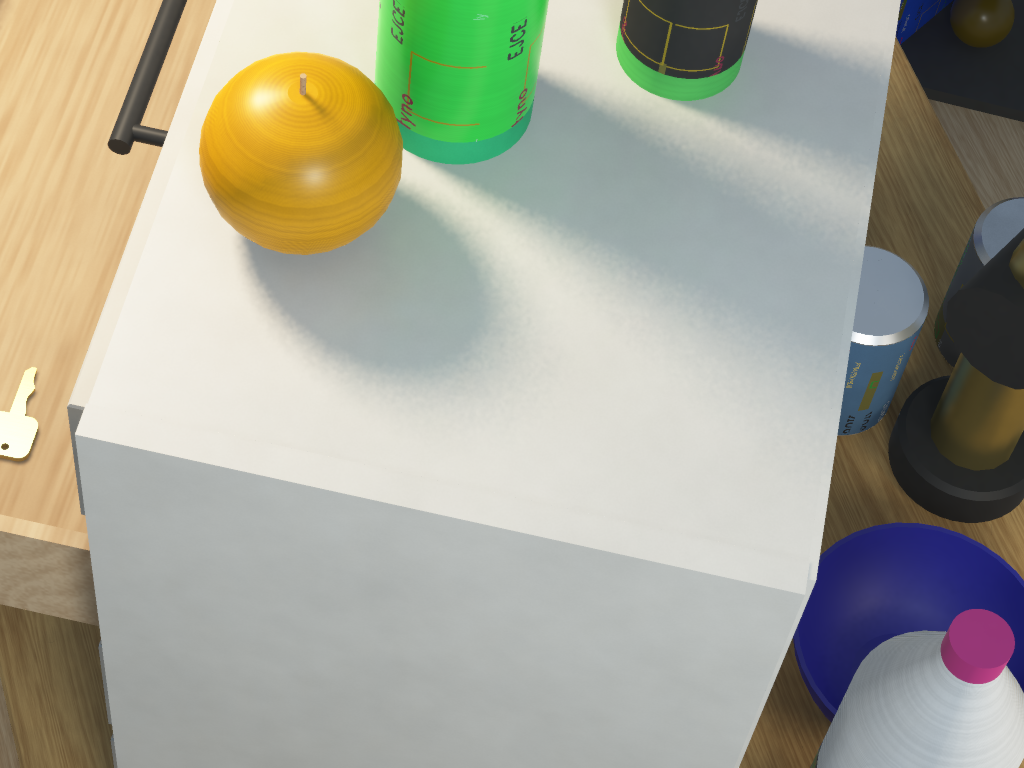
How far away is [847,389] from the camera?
1430 mm

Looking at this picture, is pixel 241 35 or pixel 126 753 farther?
pixel 126 753

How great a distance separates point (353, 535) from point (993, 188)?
1.832 meters

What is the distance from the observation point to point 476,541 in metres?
0.922

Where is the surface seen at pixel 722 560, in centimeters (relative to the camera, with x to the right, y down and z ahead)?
(8.2, 6.9, 91.0)

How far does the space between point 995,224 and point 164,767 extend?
616mm

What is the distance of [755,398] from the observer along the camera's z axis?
3.129ft

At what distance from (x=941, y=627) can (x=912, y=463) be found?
0.338ft

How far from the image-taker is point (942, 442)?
1.430 m

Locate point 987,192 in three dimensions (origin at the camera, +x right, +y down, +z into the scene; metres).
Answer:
(0.535, -0.216, 2.640)

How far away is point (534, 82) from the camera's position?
3.268 feet

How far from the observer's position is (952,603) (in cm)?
139.9

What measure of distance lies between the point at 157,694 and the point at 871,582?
0.484 meters

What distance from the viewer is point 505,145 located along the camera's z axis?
1008mm

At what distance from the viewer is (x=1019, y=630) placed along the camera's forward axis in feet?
4.497

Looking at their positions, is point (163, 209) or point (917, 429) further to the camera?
point (917, 429)

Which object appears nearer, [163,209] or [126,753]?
[163,209]

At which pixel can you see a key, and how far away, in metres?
(18, 423), 1.158 metres
